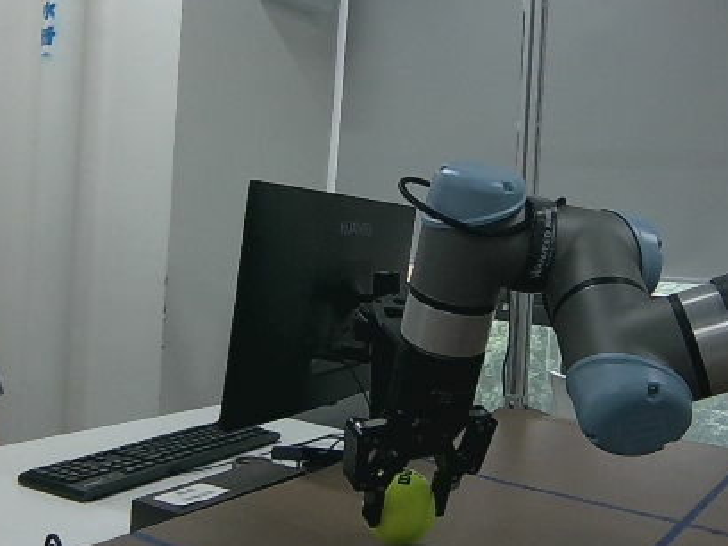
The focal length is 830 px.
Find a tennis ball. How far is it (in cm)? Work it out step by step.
Location: (409, 505)
Opposite edges: (397, 545), (420, 473)
Size in pixels = sqrt((420 - 397)**2 + (545 - 473)**2) = 76 px
Physical size ~ 7.0 cm
Depth = focal length * physical size / size in pixels = 830 * 7.0 / 76 = 76.4 cm
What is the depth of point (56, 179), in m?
2.45
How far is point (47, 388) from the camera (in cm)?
246.0
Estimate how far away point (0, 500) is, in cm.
110.8
